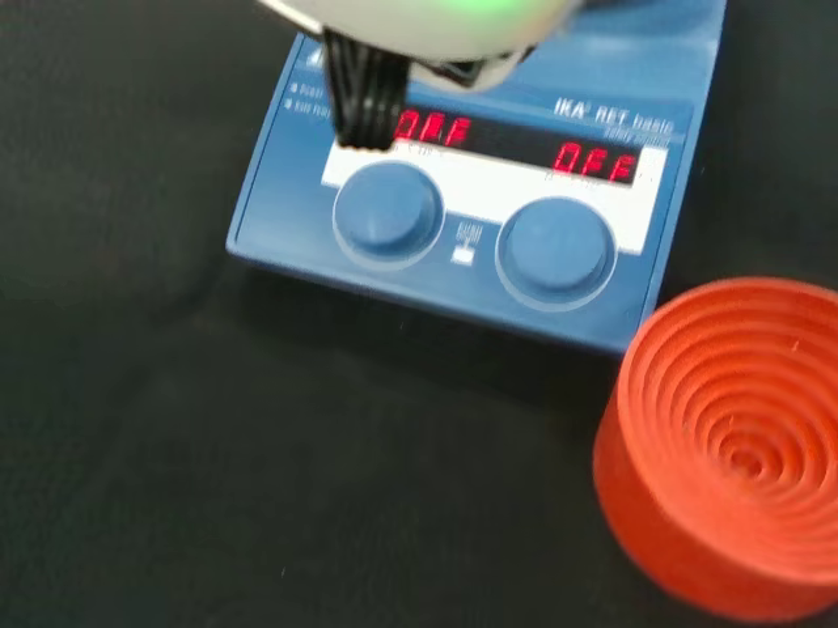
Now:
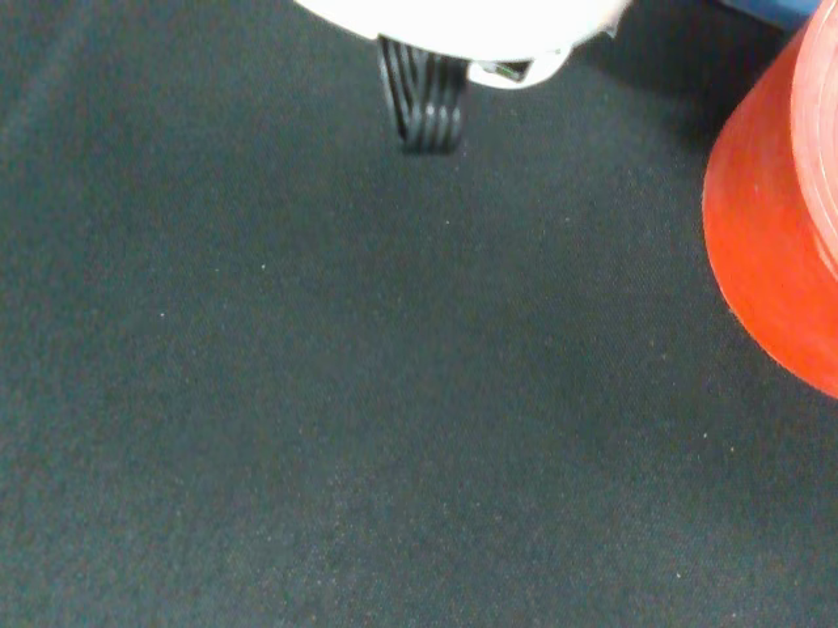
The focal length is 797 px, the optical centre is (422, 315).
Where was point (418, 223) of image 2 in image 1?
[386, 519]
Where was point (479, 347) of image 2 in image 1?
[443, 610]
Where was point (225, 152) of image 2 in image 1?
[240, 486]
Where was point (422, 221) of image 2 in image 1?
[388, 518]
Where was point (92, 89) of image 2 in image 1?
[139, 455]
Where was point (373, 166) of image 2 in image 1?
[349, 482]
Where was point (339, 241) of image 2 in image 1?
[329, 541]
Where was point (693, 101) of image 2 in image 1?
[566, 407]
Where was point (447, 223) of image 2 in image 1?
[407, 516]
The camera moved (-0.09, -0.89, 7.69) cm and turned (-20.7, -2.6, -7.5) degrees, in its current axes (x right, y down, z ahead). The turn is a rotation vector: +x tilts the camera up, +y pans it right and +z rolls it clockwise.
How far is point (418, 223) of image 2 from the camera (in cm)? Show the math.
Same point in image 1: (386, 519)
Lens distortion: small
Corrected for the turn = (386, 519) rotated by (20.7, 2.6, 7.5) degrees = (416, 223)
Shift in x = 416 - 418 = -2 px, too small to triangulate
Depth: about 19.4 cm
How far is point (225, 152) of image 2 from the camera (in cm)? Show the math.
Same point in image 1: (240, 486)
Lens distortion: small
Corrected for the turn = (240, 486) rotated by (20.7, 2.6, 7.5) degrees = (277, 173)
Shift in x = 277 - 225 = 52 px
Pixels from centre = 277 - 422 = -145 px
Depth = (focal length * move right - pixels from centre * move ahead) / shift = (797 * (-0.09) - (-145) * 7.69) / 52 = (-71.73 - (-1115.05)) / 52 = 1043.32 / 52 = 20.1 cm
